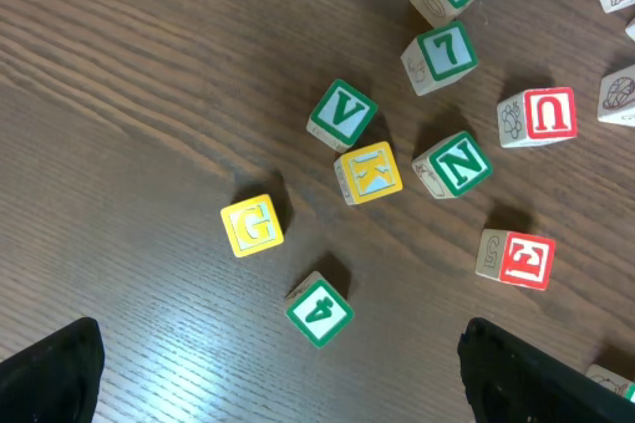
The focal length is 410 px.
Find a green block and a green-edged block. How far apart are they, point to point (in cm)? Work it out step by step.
Green block: pixel (458, 161), depth ≈ 23.6 cm
Green-edged block: pixel (320, 312), depth ≈ 23.3 cm
Gap in the image plane ≈ 12.0 cm
Depth gap = 23.6 - 23.3 = 0.3 cm
Distance = √(gap in the image plane² + depth gap²) = √(12.0² + 0.3²) = 12.0 cm
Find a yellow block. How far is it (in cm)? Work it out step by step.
Location: (252, 224)
Opposite edges: (244, 201), (260, 250)
Size in the image = √((260 - 244)² + (250 - 201)²) = 52 px
Physical size ≈ 2.9 cm
Distance = focal length · physical size / size in the image = 410 · 2.9 / 52 = 22.9 cm
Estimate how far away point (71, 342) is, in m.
0.084
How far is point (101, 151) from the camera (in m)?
0.266
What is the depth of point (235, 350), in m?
0.263
